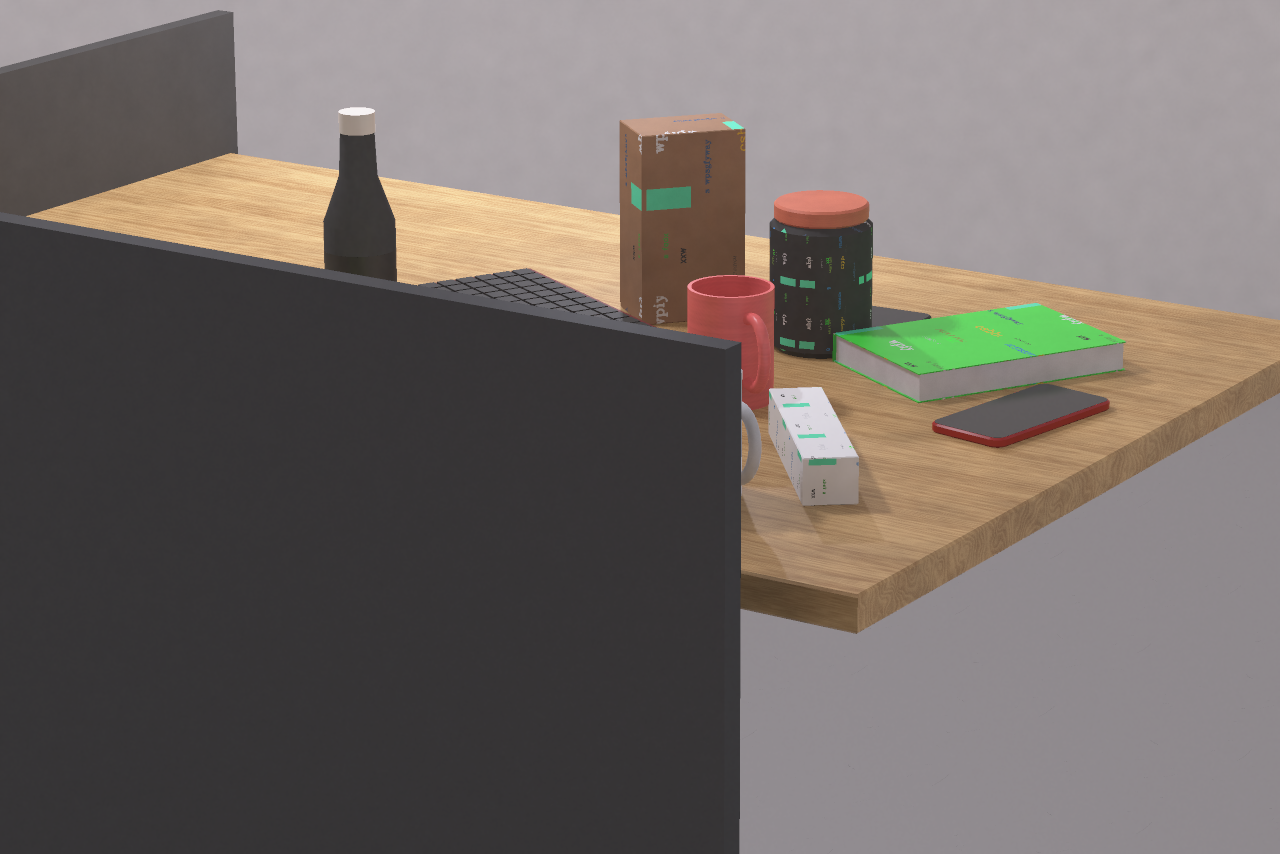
Could you estimate how far the surface at column 668, row 279 is from the camera? Measure in m.
3.56
Let me know how far beyond the phone near column 1020, row 415 the surface at column 747, row 173 sits along the viewing direction. Measure in m.
3.31
What's the distance from my viewpoint to the book near column 978, row 352? Measure in m.
3.39
